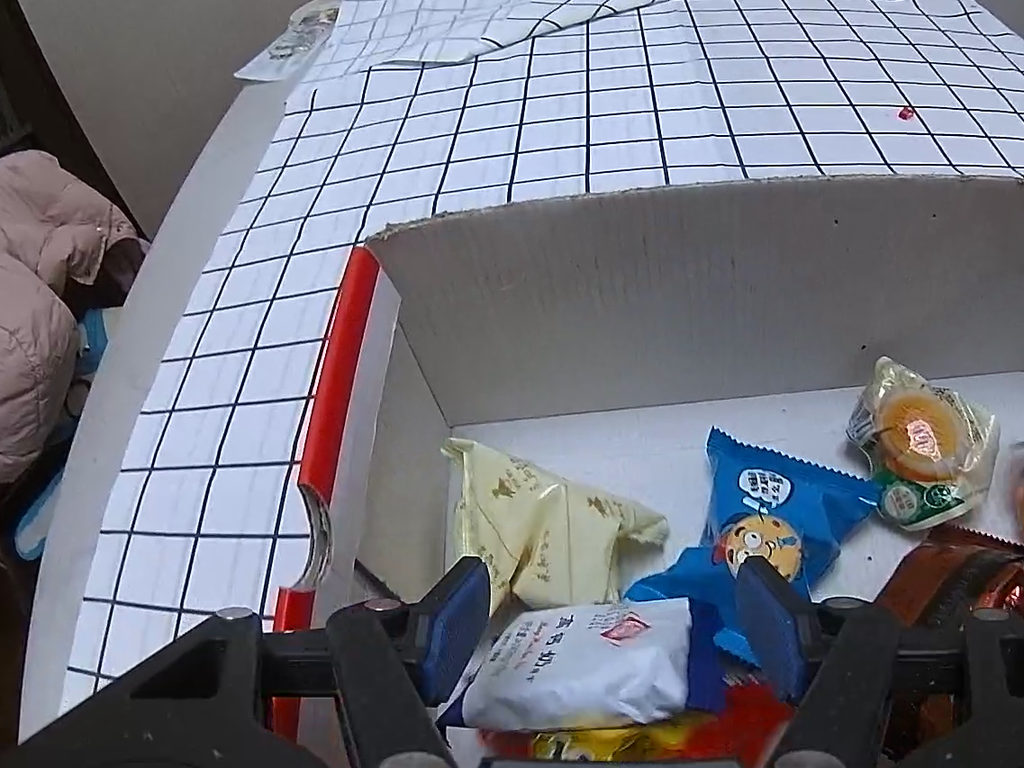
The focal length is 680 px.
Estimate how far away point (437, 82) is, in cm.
49.5
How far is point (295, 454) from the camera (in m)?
0.294
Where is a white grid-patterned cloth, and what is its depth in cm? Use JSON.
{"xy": [847, 59], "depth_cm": 46.7}
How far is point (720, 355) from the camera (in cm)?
26.4
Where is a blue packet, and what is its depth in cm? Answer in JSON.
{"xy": [787, 510], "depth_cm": 21.9}
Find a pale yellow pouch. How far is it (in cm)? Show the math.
Pixel: (547, 535)
Opposite edges: (515, 596), (560, 477)
Apparent size = √((560 − 515)² + (596 − 477)²) = 127 px
True size ≈ 4.3 cm
Distance = focal length × true size / apparent size = 680 × 4.3 / 127 = 23.0 cm
